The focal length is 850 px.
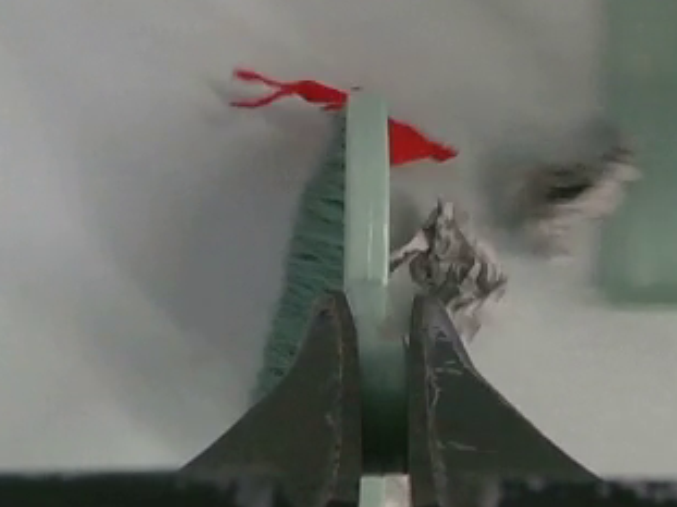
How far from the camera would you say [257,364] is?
30.7cm

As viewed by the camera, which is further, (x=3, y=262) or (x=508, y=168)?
(x=508, y=168)

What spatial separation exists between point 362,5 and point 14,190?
0.456 ft

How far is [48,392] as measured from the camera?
0.975 ft

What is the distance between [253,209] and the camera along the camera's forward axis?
0.307 meters

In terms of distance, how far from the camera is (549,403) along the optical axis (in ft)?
1.056

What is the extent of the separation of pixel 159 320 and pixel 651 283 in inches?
7.36

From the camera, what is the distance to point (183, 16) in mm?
303

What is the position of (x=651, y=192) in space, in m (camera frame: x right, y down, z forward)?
(0.124, -0.024, 0.328)

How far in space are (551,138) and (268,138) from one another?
0.108m

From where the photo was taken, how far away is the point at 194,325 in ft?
0.997

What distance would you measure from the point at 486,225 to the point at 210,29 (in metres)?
0.124

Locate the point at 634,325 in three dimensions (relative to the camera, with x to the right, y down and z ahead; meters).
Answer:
(0.116, 0.028, 0.327)

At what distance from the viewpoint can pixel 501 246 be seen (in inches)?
12.58

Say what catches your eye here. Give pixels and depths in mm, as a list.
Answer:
- red shred (405, 140): 311 mm

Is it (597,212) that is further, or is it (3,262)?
(597,212)

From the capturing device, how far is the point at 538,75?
322mm
